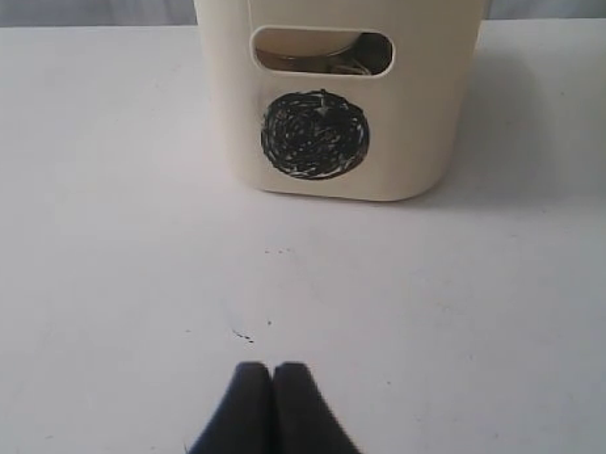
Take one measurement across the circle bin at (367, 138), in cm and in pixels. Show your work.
True span ≈ 15.2 cm
Edges: (207, 76), (467, 76)
Span in pixels = 467 - 207 = 260 px
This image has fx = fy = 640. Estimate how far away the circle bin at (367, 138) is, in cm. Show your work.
Distance = focal length * true span / span in pixels = 640 * 15.2 / 260 = 37.4 cm
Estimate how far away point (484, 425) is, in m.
0.286
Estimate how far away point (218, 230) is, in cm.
40.7
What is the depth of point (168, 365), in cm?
32.1
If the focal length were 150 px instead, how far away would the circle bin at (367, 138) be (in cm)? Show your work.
Distance = focal length * true span / span in pixels = 150 * 15.2 / 260 = 8.8 cm
